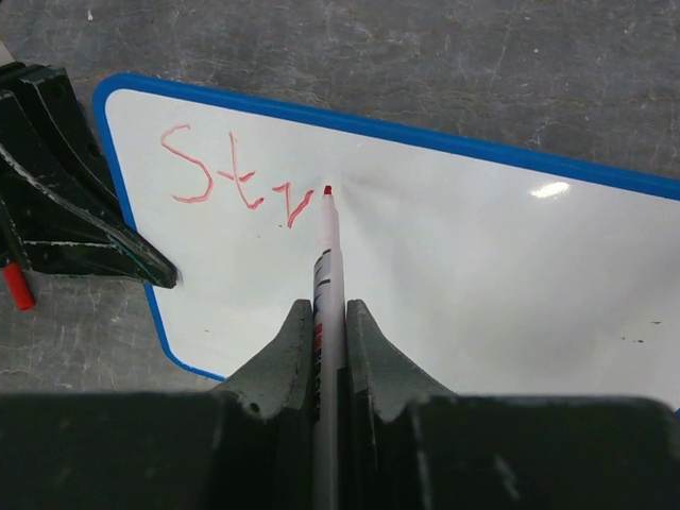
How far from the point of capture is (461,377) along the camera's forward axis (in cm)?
24.6

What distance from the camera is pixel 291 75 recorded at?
1.178ft

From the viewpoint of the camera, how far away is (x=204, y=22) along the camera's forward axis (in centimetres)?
37.1

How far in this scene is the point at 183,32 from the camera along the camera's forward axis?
14.68 inches

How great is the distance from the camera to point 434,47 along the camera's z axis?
0.347 m

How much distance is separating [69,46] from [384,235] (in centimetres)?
35.2

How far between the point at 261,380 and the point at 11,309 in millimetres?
387

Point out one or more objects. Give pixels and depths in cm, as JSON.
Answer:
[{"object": "desk", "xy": [527, 64], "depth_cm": 33.8}, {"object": "whiteboard", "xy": [548, 287], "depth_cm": 19.6}, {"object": "red marker", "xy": [327, 250], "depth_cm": 15.1}]

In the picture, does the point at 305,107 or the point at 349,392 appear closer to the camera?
the point at 349,392

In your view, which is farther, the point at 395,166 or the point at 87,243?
the point at 87,243

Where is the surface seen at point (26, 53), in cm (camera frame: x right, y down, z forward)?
(-26.9, -17.2, 38.9)

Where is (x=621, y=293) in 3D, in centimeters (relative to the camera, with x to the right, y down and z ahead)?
(11.7, 1.6, 19.1)

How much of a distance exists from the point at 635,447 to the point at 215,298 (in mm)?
251

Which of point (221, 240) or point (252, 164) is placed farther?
point (221, 240)

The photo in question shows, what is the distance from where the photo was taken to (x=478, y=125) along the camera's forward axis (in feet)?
1.113

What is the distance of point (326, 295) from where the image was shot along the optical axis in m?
0.131

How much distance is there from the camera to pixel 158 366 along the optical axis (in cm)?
35.4

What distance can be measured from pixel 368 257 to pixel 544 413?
17.7cm
